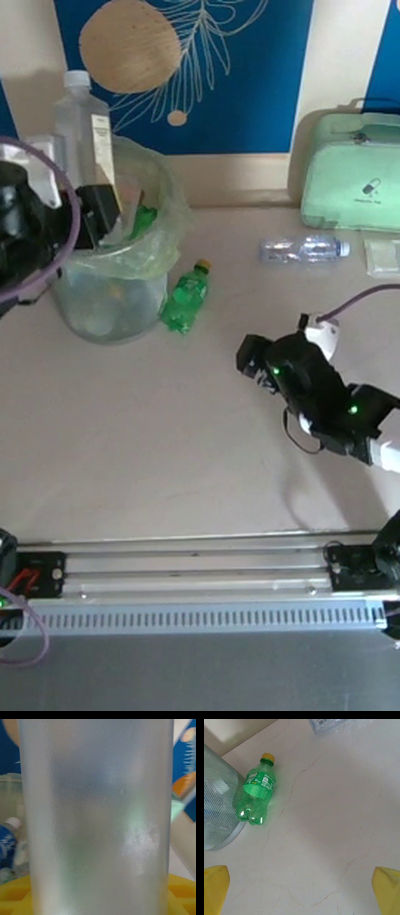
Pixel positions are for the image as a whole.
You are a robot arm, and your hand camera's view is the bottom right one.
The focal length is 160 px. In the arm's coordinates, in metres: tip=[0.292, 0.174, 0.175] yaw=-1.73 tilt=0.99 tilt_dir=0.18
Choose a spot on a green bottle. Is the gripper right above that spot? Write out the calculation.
Green bottle: pixel (257, 794)
Spot straight below the gripper: (352, 885)
Error right in the image ≈ -0.150 m
Error up in the image ≈ 0.163 m
Image right, in the arm's axes = (cos(yaw), sin(yaw)) = (cos(-1.73), sin(-1.73)) = (-0.159, -0.987)
Image up, in the arm's axes = (-sin(yaw), cos(yaw)) = (0.987, -0.159)
Move = error right × image right + error up × image up = -0.150 × (-0.159, -0.987) + 0.163 × (0.987, -0.159) = (0.185, 0.122) m
Target = tip + move = (0.292, 0.174) + (0.185, 0.122) = (0.477, 0.296) m
Length of the move = √(0.185² + 0.122²) = 0.222 m
Lined up (within 0.02 m)? 0.222 ≥ 0.02, so no
